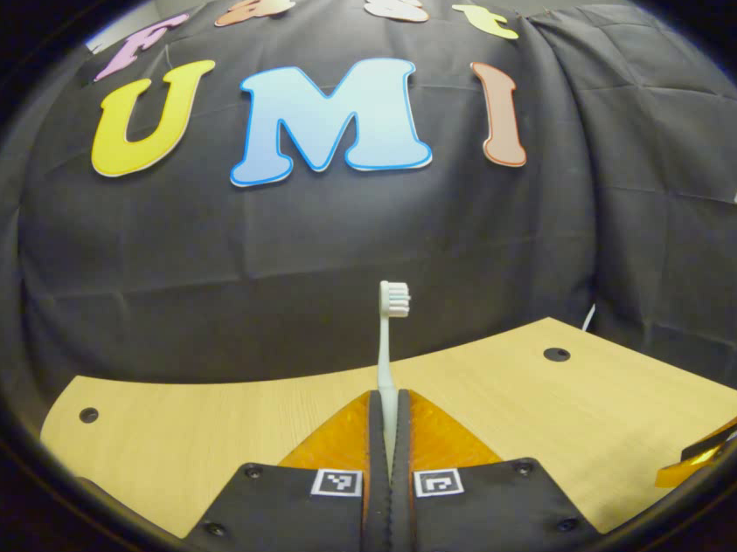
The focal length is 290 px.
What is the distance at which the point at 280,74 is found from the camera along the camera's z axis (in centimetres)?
43.1

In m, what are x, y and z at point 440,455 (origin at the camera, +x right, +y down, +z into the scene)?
(0.022, 0.066, 0.071)

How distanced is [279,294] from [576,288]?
887 mm

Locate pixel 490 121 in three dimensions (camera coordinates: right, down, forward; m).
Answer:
(0.294, -0.436, 0.547)

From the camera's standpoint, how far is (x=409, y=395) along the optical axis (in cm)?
11.8

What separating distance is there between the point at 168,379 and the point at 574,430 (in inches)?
29.88

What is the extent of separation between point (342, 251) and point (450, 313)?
295 millimetres

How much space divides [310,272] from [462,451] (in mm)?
491

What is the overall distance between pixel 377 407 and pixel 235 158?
0.545 metres

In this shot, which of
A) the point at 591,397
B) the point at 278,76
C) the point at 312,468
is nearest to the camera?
the point at 312,468

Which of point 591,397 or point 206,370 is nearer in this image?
point 591,397

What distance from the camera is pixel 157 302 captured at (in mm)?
448

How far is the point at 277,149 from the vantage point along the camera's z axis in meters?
0.473

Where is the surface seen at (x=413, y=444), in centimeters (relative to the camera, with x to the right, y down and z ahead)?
(1.4, 6.7, 8.0)

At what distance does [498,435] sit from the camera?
0.273m

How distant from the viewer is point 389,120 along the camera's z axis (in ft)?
1.676

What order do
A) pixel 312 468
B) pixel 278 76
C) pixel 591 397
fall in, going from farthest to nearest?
pixel 278 76
pixel 591 397
pixel 312 468

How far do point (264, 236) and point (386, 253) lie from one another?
24.8 centimetres

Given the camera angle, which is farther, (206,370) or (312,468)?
(206,370)

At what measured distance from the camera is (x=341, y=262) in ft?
1.811

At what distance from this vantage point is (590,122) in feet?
1.798

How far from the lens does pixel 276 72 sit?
428 millimetres

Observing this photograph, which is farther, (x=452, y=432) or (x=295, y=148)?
(x=295, y=148)
